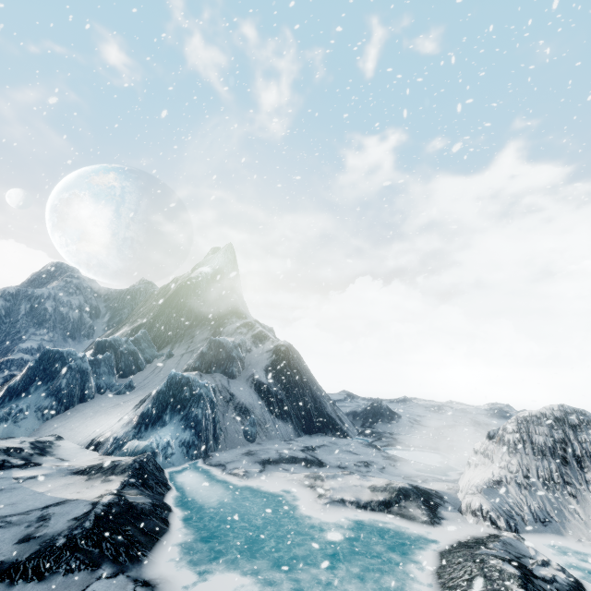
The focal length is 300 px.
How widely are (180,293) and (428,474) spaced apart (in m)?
43.9

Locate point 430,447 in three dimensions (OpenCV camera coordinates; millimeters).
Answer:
(13463, 15117, 29406)

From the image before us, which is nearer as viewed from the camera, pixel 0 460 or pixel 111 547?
pixel 111 547

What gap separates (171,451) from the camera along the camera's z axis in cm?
2020

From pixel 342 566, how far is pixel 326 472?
991cm

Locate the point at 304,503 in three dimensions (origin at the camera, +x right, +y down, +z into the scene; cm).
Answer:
(43, 1028, 1459)

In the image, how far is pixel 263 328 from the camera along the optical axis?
152ft

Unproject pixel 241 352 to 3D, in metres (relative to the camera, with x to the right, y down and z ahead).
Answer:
(-6.87, 7.23, 37.59)

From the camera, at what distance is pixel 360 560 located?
10398mm

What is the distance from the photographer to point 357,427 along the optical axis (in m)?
41.9

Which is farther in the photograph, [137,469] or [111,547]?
[137,469]

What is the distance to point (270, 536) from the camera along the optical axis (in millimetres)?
11742

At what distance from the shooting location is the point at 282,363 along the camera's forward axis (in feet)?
120

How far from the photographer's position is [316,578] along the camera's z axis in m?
9.34

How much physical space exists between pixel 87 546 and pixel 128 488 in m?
4.89

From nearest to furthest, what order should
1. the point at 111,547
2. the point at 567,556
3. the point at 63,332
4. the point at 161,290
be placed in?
the point at 111,547 < the point at 567,556 < the point at 161,290 < the point at 63,332

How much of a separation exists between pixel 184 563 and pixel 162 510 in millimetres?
3571

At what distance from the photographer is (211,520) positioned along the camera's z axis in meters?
12.9

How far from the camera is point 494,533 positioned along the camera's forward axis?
40.7 feet

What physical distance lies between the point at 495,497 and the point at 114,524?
54.2 feet

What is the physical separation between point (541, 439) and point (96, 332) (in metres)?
81.1

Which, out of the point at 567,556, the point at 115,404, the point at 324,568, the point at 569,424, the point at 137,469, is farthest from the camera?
the point at 115,404

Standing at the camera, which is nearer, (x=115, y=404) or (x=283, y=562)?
(x=283, y=562)
